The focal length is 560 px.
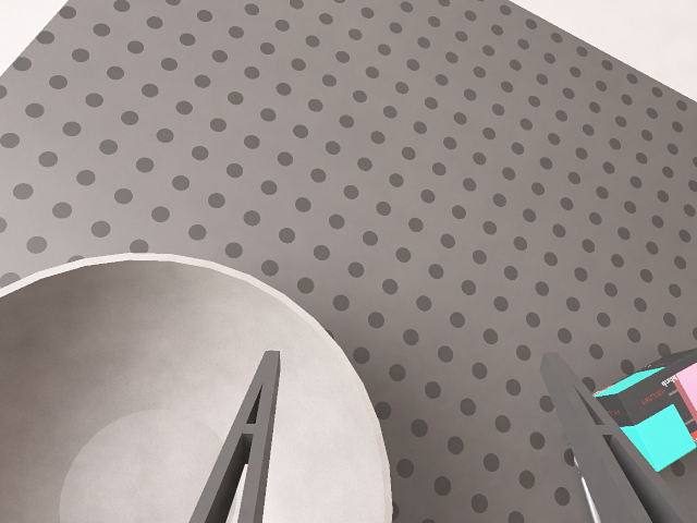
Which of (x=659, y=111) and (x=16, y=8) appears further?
(x=16, y=8)

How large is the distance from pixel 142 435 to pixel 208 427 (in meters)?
0.030

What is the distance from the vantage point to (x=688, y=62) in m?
1.658

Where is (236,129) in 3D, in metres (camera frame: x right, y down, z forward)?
(-0.066, -0.078, 0.333)

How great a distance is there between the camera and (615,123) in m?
0.405

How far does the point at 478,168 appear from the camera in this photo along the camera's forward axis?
1.194ft

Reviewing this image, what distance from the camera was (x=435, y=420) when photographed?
0.302m

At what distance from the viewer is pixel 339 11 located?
1.247 feet

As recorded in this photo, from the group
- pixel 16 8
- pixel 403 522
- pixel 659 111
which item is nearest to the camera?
pixel 403 522

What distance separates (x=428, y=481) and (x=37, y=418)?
0.189 m

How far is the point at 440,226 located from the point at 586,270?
100 millimetres

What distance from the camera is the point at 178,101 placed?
1.081ft

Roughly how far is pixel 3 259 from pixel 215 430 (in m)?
0.135

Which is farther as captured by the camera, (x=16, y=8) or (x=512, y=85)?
(x=16, y=8)

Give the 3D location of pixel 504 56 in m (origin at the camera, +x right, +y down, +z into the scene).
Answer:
(0.112, -0.147, 0.402)

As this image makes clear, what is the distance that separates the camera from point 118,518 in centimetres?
25.0

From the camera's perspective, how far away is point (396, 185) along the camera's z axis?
1.133 ft

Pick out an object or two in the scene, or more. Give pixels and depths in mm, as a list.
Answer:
- box (658,408): 303 mm
- bowl (168,394): 270 mm
